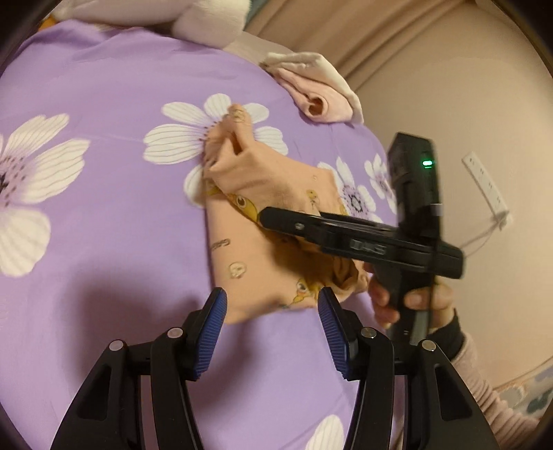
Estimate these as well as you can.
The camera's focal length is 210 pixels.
Prompt: What depth would a depth sensor at the camera report for the folded pink garment seen at (318, 97)?
Response: 38.8 centimetres or so.

Prompt: Between pixel (189, 374) and the small peach garment seen at (245, 239), which is at greater depth?
Response: the small peach garment seen at (245, 239)

Prompt: Of the purple flowered bedsheet seen at (103, 207) and pixel (158, 80), which is a longer way from the camera?
Response: Farther: pixel (158, 80)

Prompt: distance camera pixel (253, 382)
Response: That's 14.2 centimetres.

